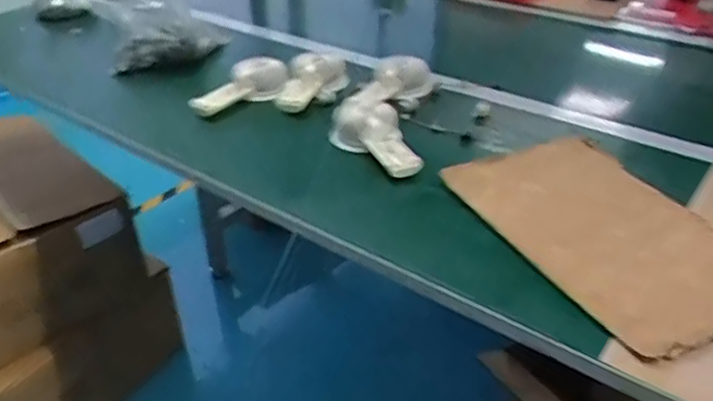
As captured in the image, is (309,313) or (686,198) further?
(309,313)

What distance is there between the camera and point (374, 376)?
1.19 m

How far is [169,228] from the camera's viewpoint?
1813 millimetres

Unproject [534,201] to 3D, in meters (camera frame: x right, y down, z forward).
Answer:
(0.197, 0.001, 0.682)

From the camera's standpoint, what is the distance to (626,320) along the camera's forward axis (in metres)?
0.55

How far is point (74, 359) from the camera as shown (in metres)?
1.29

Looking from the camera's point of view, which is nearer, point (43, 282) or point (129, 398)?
point (43, 282)

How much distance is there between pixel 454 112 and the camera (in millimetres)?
940

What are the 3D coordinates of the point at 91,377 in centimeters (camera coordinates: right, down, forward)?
(-56.8, 37.9, 132.3)

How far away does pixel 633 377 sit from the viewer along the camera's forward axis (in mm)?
507

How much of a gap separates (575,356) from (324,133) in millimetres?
457

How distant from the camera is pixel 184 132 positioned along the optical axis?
37.27 inches

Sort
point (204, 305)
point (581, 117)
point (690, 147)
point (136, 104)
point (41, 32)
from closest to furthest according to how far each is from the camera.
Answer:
point (690, 147)
point (581, 117)
point (136, 104)
point (41, 32)
point (204, 305)

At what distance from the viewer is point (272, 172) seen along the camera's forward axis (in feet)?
2.81

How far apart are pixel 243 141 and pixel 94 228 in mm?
498

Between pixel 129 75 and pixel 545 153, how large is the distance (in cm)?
71.5

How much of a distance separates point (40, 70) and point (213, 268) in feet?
2.44

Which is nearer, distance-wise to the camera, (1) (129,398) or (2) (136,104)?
(2) (136,104)

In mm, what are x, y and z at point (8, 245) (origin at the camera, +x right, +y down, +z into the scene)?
(-635, 83, 1128)

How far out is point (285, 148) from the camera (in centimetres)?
87.0

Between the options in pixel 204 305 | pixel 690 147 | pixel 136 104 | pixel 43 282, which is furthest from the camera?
pixel 204 305

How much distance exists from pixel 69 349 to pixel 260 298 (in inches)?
26.47

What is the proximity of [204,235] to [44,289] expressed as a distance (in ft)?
2.07
